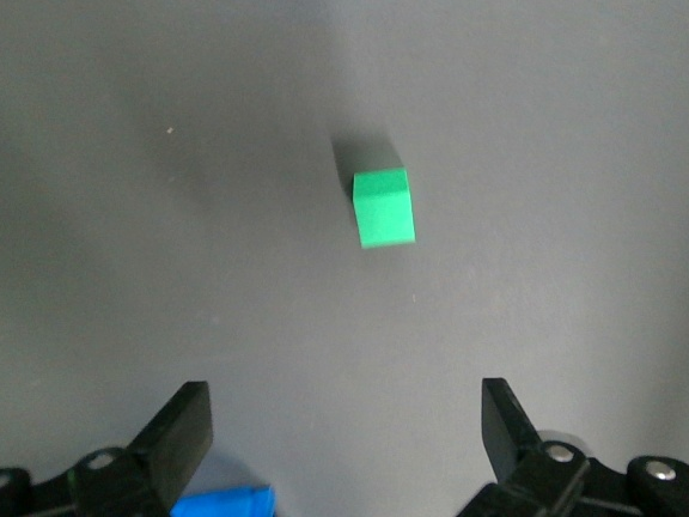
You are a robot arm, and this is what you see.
Q: How far do I shift left or right to line up with the green cube in millimetres? A rough figure will do.
A: 13 mm right
Q: how far away is the green cube from the camera in this shot
(in millimetres) A rough figure will do.
A: 292 mm
Q: From the camera's perspective on the wrist, up or down to point at the green cube?
A: up
